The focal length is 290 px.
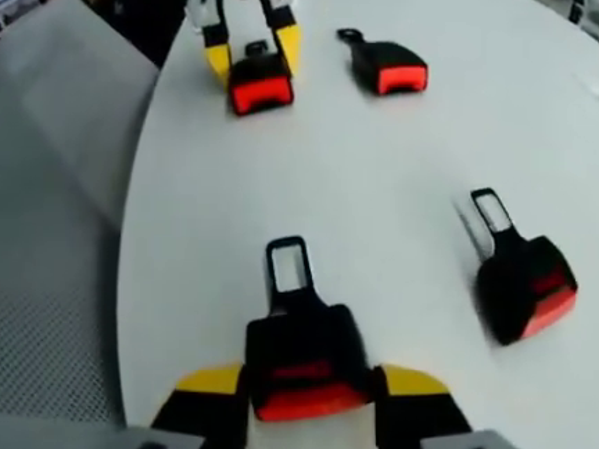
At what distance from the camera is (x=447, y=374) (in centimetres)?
11.4

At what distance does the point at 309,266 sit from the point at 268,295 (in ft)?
0.09

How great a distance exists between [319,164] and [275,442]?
165 millimetres

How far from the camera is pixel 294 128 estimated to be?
0.21 m

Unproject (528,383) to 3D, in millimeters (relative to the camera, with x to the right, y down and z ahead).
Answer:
(122, 82, 101)

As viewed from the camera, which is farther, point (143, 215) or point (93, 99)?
point (93, 99)

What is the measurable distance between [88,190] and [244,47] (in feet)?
0.81

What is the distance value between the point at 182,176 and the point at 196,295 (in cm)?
9.5

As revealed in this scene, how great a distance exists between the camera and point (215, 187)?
0.19 metres

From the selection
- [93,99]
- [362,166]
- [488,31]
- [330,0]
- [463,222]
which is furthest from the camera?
[330,0]

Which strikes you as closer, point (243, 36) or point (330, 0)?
point (243, 36)

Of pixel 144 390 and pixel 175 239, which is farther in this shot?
pixel 175 239

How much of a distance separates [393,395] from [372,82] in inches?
8.69

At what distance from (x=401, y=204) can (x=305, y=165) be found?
6.7 centimetres

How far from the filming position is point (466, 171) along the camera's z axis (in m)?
0.17

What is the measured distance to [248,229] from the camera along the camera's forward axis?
17.1cm

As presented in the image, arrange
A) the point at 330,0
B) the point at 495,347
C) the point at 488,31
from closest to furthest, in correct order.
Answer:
the point at 495,347
the point at 488,31
the point at 330,0

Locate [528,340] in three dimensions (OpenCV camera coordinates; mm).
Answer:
(125, 61, 113)

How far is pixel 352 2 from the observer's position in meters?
0.39

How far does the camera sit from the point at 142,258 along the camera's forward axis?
0.17 m

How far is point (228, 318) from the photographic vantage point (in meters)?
0.14

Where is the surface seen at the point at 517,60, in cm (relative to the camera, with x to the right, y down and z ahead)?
(29.1, -22.7, 26.3)

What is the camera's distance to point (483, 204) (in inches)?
6.29
